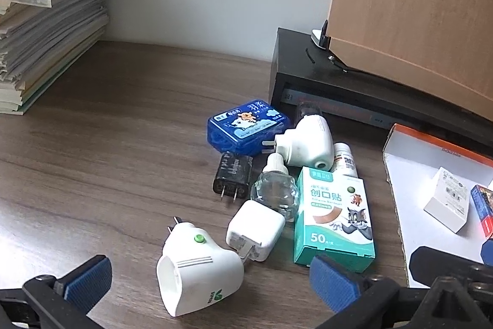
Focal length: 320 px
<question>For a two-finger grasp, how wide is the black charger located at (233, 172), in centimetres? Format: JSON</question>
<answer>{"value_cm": 3.5}</answer>
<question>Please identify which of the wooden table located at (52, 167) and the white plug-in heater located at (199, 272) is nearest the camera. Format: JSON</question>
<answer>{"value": "white plug-in heater"}</answer>
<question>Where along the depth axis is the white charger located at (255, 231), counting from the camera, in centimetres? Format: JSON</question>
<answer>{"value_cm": 26.2}</answer>
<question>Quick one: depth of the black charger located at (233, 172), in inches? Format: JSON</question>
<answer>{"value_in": 12.5}</answer>
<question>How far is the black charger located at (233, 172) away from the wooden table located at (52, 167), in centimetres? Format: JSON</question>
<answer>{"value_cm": 20.2}</answer>
